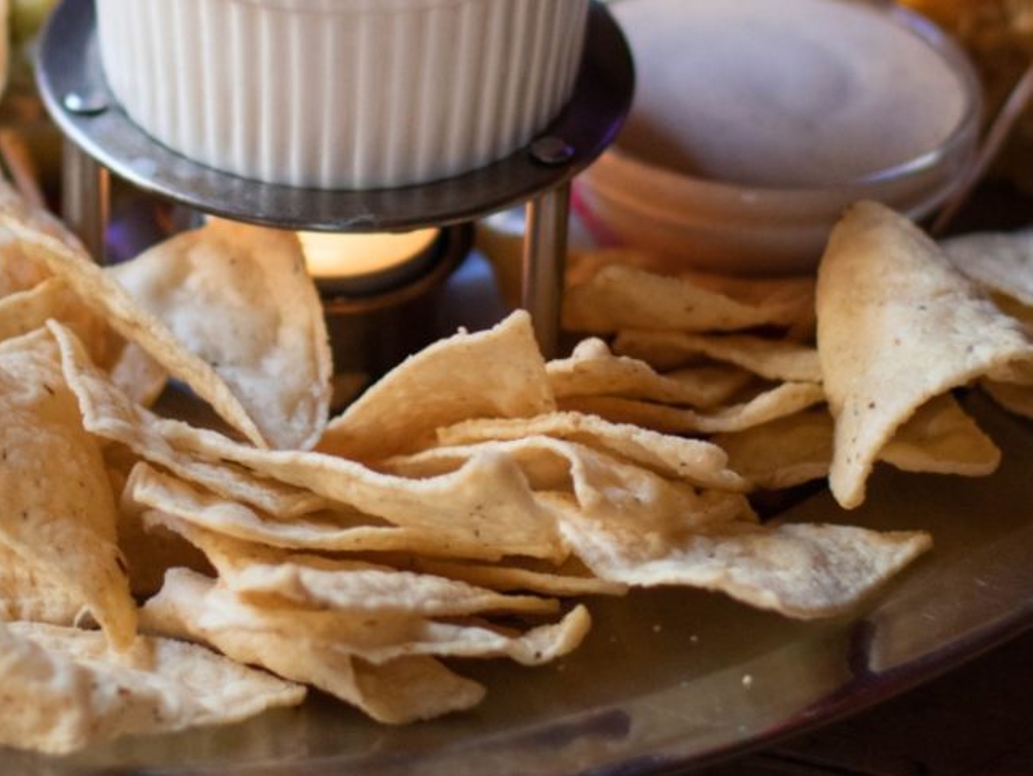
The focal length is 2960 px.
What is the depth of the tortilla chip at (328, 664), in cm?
43.3
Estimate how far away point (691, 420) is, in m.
0.476
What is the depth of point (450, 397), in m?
0.465
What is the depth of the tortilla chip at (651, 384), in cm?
47.5
